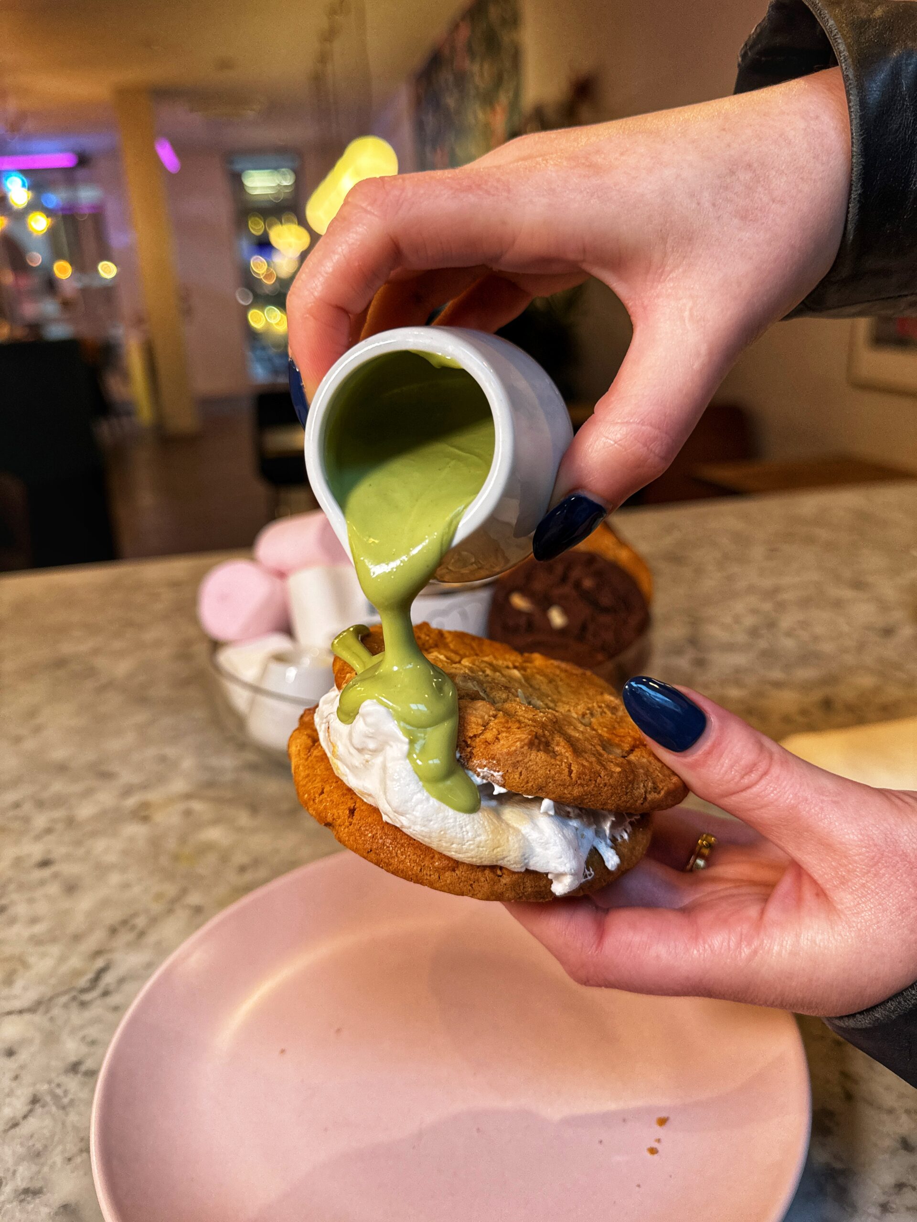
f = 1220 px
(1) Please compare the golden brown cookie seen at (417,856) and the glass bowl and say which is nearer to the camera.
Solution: the golden brown cookie
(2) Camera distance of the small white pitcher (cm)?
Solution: approximately 22.9 cm
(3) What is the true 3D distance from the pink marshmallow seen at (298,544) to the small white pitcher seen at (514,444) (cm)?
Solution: approximately 24.6 cm
